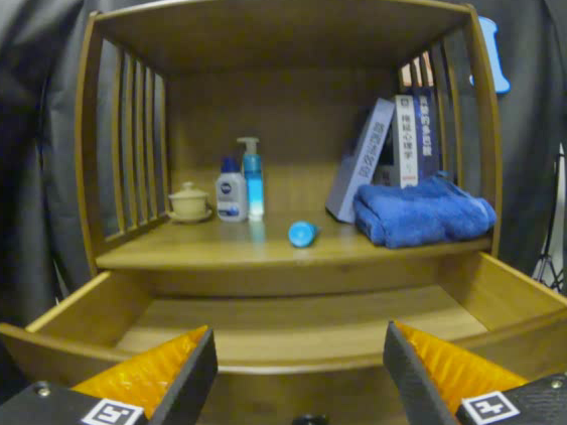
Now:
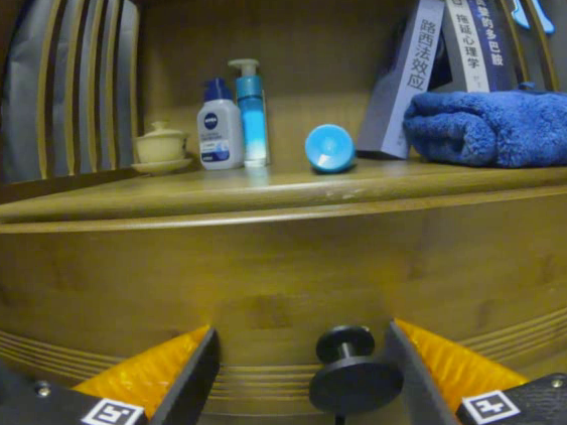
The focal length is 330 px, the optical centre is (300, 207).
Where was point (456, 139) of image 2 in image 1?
[369, 230]
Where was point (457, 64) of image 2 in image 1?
[397, 155]
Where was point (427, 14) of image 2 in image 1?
[379, 116]
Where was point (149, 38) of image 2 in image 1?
[173, 107]
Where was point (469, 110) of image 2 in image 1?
[376, 215]
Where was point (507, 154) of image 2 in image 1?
[389, 243]
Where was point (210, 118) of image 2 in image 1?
[225, 186]
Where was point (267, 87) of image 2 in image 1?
[264, 158]
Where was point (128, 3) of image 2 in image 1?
[157, 78]
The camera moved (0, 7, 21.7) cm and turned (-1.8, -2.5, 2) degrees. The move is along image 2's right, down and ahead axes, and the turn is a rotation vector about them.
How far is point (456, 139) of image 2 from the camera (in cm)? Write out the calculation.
Same point in image 1: (369, 230)
Lens distortion: too large to triangulate
Estimated depth ≈ 21.3 cm
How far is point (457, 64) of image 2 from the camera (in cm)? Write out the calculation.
Same point in image 1: (397, 155)
Lens distortion: too large to triangulate
Estimated depth ≈ 33.8 cm
